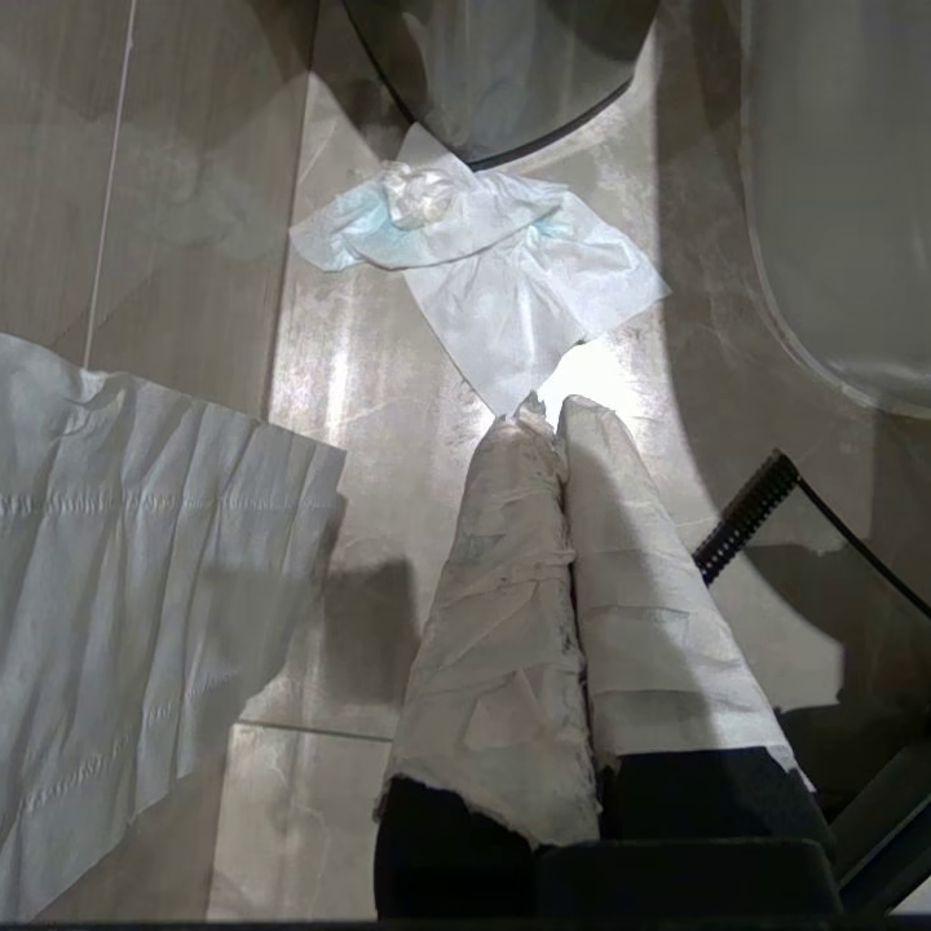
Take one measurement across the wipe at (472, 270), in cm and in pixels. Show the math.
Real size ≈ 13.5 cm
Edge pixels: (430, 323), (544, 182)
Size in the image = √((544 - 430)² + (323 - 182)²) = 181 px
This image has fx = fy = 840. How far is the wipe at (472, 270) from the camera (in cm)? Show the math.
Distance = focal length · real size / size in the image = 840 · 13.5 / 181 = 62.7 cm
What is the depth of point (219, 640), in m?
0.238
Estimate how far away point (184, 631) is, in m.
0.208
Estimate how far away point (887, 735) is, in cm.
62.0
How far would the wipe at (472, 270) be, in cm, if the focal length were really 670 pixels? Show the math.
Distance = focal length · real size / size in the image = 670 · 13.5 / 181 = 50.0 cm
